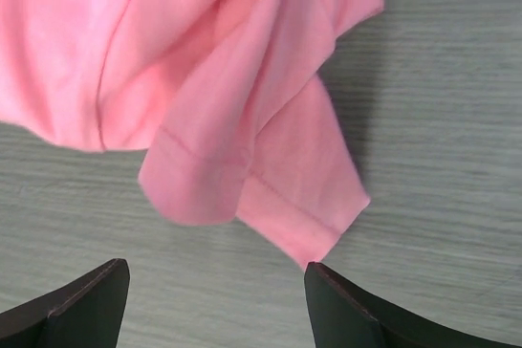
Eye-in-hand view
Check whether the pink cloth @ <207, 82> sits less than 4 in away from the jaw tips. yes
